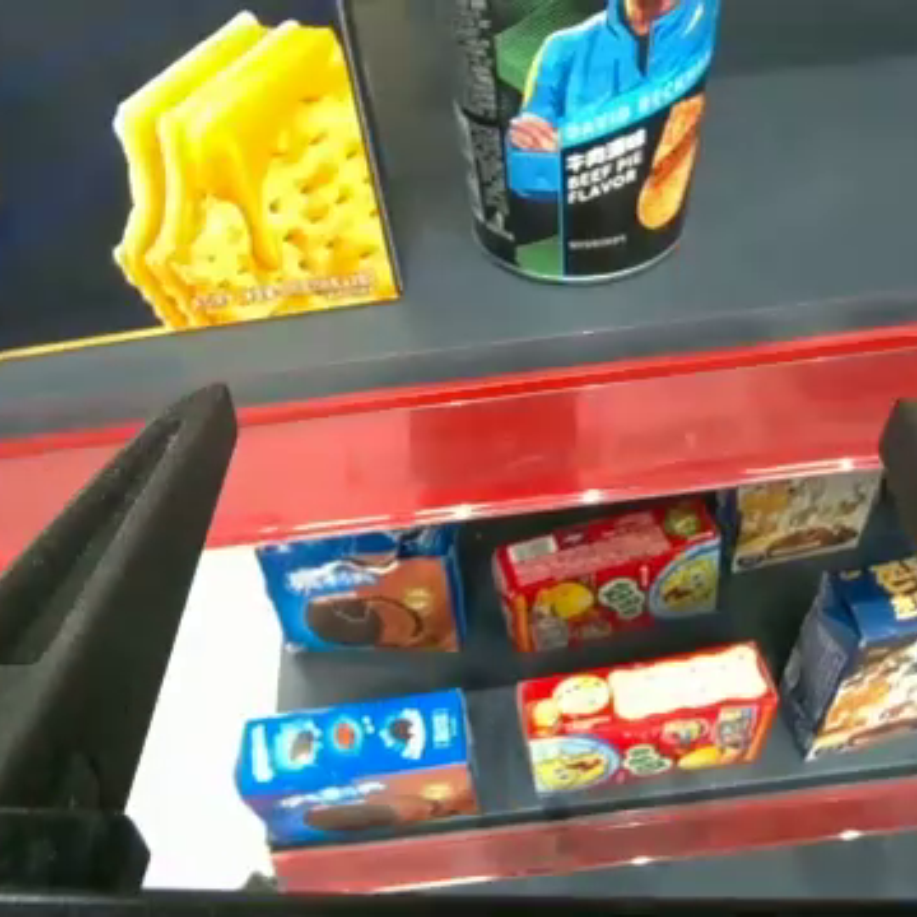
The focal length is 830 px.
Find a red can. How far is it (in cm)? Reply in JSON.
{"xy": [640, 722], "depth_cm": 52.4}
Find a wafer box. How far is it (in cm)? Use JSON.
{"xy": [24, 177], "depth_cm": 22.9}
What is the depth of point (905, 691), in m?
0.515
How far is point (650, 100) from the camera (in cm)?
22.9
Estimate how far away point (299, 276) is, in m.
0.266
